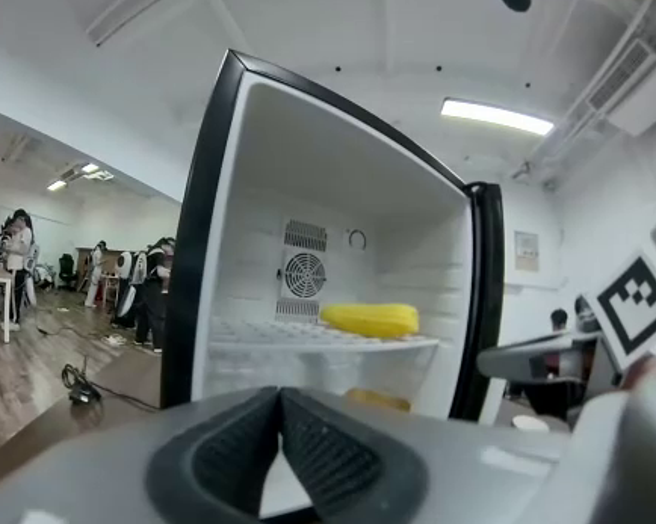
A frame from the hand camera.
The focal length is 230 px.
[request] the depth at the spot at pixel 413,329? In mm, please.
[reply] I'd estimate 317 mm.
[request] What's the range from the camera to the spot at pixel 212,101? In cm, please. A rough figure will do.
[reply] That's 14 cm.
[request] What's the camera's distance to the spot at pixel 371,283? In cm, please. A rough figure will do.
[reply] It's roughly 51 cm from the lens.
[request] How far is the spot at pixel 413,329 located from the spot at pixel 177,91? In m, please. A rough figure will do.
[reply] They're about 3.64 m apart.
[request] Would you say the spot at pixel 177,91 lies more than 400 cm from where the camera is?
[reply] No.
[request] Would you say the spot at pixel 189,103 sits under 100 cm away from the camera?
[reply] No.
